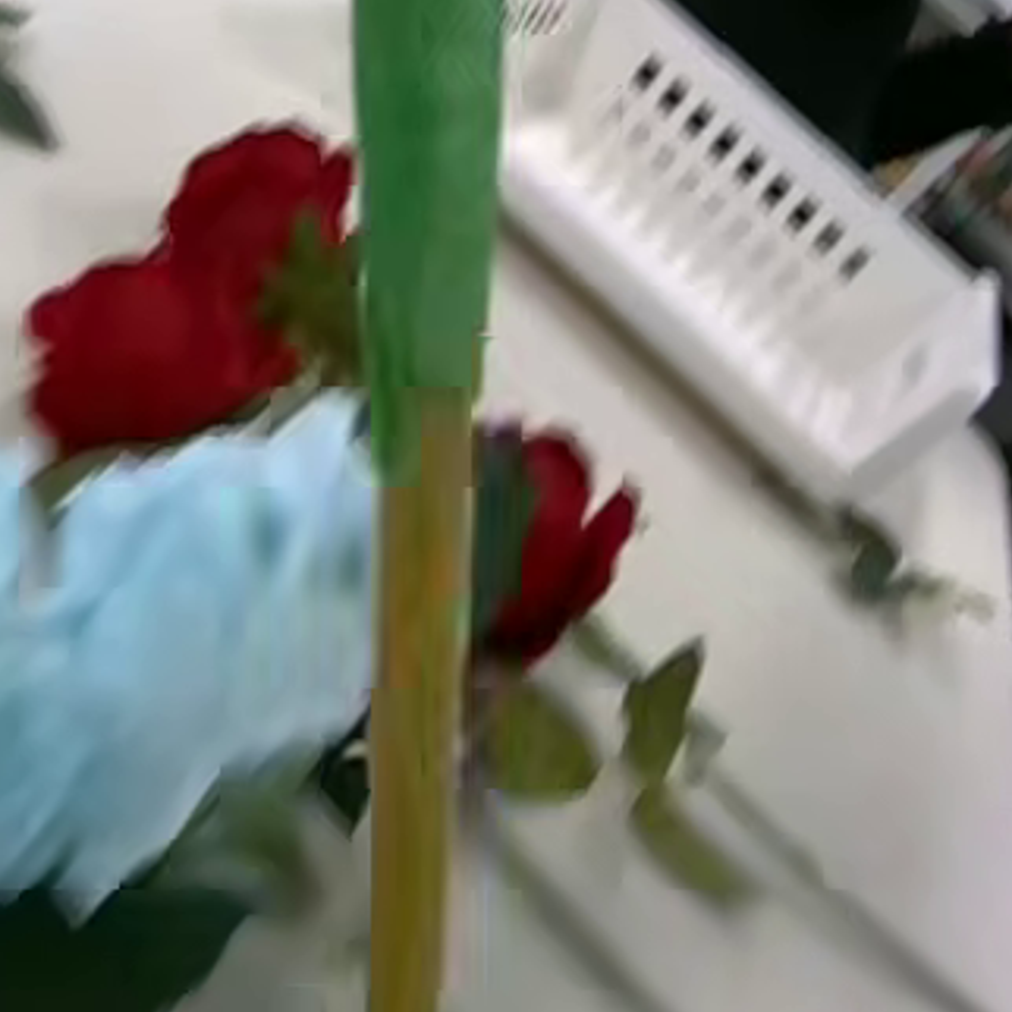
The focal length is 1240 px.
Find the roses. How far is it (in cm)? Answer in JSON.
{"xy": [187, 319], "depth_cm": 37.2}
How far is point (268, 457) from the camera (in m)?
0.244
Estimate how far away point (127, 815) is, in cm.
20.6
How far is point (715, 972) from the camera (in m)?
0.402
